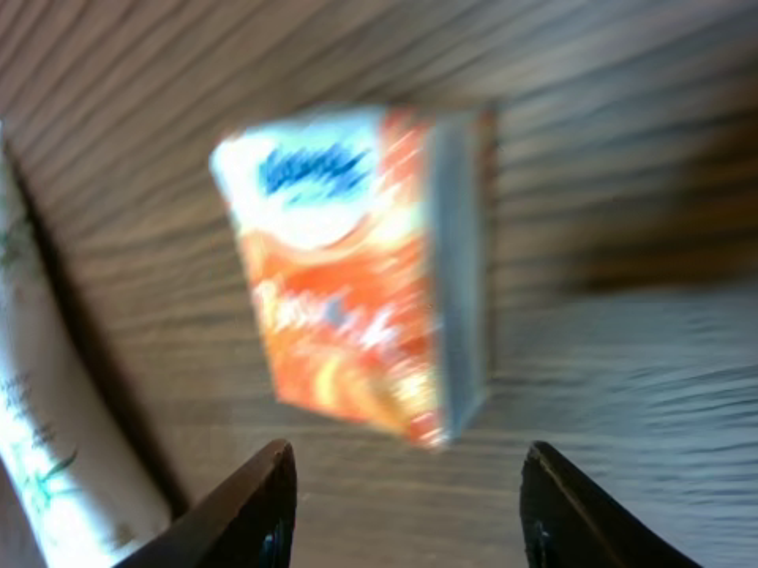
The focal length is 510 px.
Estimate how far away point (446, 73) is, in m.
0.11
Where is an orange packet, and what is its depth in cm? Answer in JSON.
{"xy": [349, 182], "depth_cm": 9.9}
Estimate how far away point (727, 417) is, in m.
0.11
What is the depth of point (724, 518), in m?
0.12
